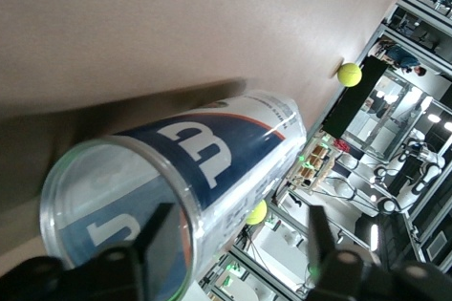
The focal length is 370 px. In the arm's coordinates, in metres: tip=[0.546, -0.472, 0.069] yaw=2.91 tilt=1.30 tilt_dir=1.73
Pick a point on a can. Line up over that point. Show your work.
Can: pixel (213, 149)
Spot straight below the gripper: (226, 224)
Error right in the picture: about 0.023 m (measured in the arm's xy plane; from this camera angle, the point appears left of the landing spot)
Error up in the picture: about 0.006 m
Picture right, in the arm's axes = (cos(yaw), sin(yaw)) = (cos(2.91), sin(2.91)) = (-0.973, 0.230)
Picture up, in the arm's axes = (-sin(yaw), cos(yaw)) = (-0.230, -0.973)
Move = error right * picture right + error up * picture up = 0.023 * (-0.973, 0.230) + 0.006 * (-0.230, -0.973) = (-0.024, -0.001) m
New position = tip + move = (0.546, -0.472) + (-0.024, -0.001) = (0.522, -0.473) m
Distance to move = sqrt((-0.024)^2 + (-0.001)^2) = 0.024 m
Lined up before moving (within 0.02 m)? 0.024 >= 0.02, so no
